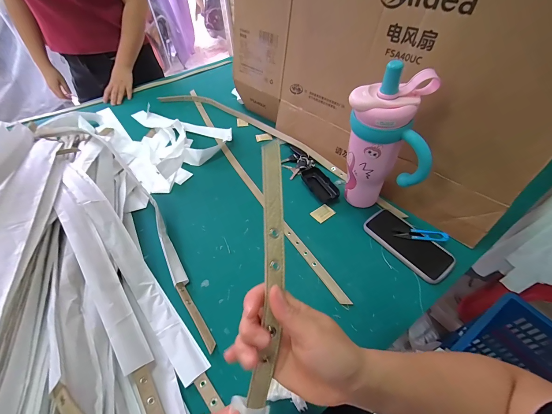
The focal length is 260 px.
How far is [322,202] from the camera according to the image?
620mm

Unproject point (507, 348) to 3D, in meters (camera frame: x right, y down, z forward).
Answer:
(0.803, 0.491, 0.905)

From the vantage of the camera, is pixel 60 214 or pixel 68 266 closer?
pixel 68 266

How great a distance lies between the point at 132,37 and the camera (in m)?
0.99

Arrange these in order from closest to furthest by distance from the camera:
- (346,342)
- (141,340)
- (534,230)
(346,342) < (141,340) < (534,230)

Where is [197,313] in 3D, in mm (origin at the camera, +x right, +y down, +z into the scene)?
(-138, 188, 457)

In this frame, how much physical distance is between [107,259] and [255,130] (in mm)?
559

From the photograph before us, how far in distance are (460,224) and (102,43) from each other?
1.29 metres

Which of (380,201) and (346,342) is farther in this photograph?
(380,201)

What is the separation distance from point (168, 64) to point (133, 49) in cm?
171.3

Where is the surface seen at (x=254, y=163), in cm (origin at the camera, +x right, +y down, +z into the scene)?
(-6.1, -12.3, 73.0)

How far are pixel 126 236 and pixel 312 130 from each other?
0.52 metres

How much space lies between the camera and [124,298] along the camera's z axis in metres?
0.43

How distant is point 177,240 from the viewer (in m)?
0.57

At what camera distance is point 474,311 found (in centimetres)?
109.2

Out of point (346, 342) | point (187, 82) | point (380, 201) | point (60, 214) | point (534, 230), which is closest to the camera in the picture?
point (346, 342)

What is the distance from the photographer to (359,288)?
1.581 feet

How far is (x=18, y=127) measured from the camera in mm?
629

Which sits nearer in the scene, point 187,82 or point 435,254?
point 435,254

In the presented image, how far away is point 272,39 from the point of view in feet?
2.25

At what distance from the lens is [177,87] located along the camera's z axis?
107.4 centimetres

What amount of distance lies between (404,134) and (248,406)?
43.3 centimetres

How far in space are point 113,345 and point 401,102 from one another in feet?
1.86
